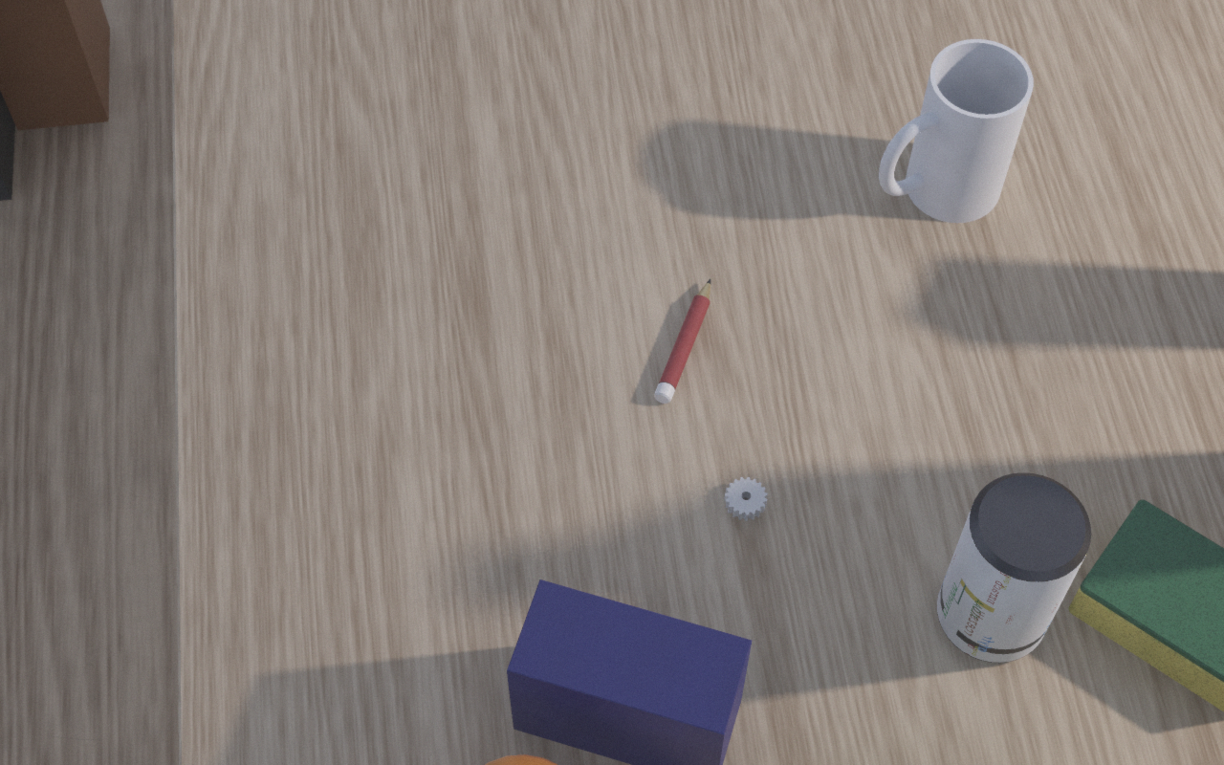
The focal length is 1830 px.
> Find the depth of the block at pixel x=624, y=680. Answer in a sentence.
I'd say 98.0 centimetres.
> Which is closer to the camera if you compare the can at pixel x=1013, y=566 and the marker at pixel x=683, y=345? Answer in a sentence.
It's the can.
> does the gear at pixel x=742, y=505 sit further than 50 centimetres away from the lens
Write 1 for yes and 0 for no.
1
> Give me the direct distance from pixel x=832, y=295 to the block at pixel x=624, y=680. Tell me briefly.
Around 35.1 centimetres, point to point.
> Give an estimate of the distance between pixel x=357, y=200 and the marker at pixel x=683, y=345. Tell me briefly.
Somewhere around 25.4 centimetres.
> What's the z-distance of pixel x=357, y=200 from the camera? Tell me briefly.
125.6 centimetres or so.
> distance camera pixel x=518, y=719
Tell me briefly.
104.3 centimetres.
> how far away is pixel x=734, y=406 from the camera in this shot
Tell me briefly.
117.3 centimetres or so.
